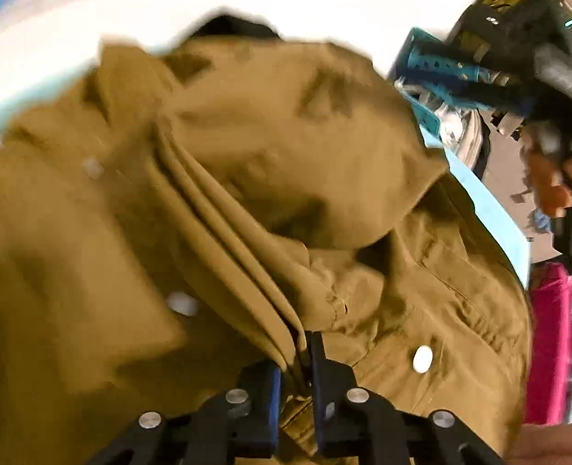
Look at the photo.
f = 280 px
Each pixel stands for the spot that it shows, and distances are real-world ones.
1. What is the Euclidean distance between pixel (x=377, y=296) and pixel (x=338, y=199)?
5.7 centimetres
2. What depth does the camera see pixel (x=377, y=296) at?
14.7 centimetres
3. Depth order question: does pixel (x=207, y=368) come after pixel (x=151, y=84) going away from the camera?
No
